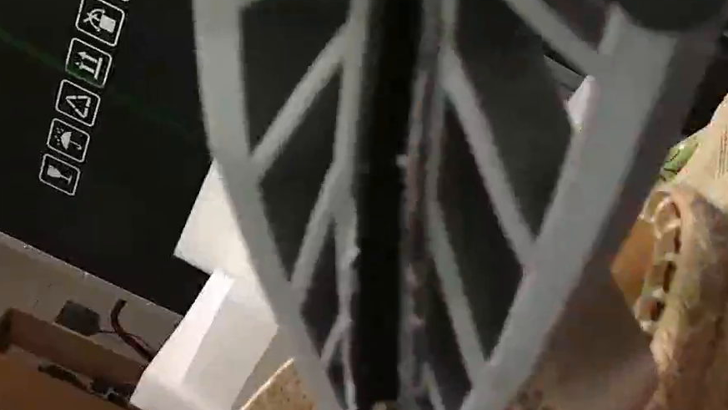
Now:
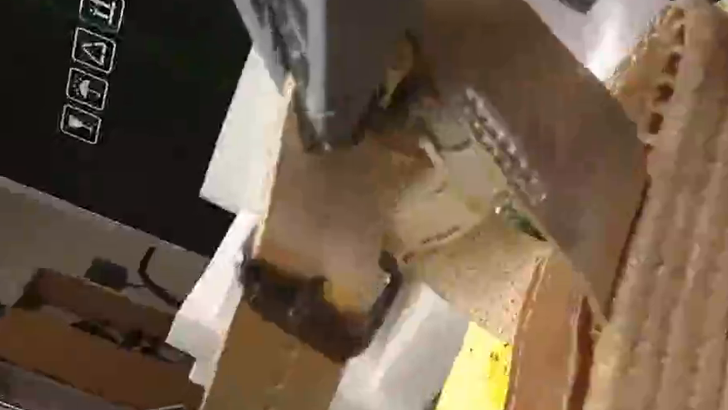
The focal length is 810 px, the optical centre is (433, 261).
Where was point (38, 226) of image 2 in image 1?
[10, 271]
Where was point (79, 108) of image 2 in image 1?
[59, 159]
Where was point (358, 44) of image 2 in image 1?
moved
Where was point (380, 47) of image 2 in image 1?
moved
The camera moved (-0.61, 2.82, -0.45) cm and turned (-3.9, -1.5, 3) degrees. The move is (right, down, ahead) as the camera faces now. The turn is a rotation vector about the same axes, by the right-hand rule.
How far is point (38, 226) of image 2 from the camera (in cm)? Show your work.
Match in image 1: (10, 271)
Lens distortion: too large to triangulate
Estimated depth ~ 310.5 cm
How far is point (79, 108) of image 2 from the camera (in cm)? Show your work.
Match in image 1: (59, 159)
Lens distortion: too large to triangulate
Estimated depth ~ 137.1 cm
